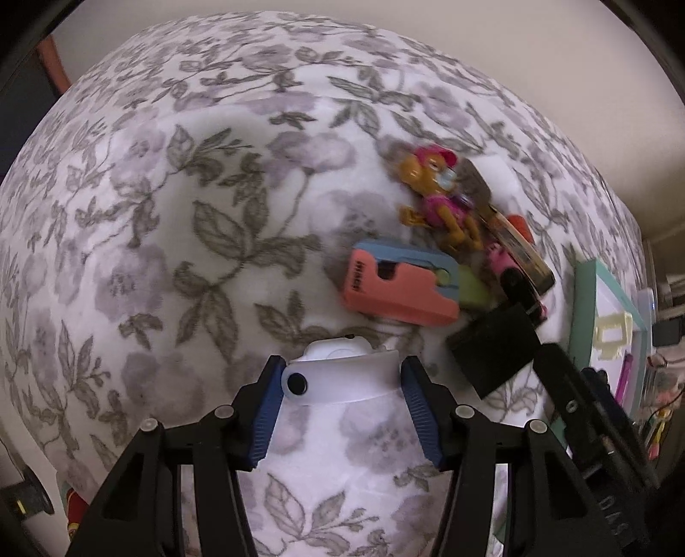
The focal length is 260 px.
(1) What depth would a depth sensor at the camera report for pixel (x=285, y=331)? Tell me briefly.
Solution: It's about 148 millimetres away.
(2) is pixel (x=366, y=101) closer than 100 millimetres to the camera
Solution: no
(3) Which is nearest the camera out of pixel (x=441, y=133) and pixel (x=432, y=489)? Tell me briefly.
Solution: Pixel (x=432, y=489), I think.
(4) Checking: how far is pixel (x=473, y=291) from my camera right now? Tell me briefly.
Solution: About 156 millimetres from the camera.
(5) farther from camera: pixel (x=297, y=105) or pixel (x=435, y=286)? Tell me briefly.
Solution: Pixel (x=297, y=105) is the more distant one.
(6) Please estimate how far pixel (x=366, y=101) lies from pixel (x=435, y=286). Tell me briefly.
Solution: It's about 181 millimetres.
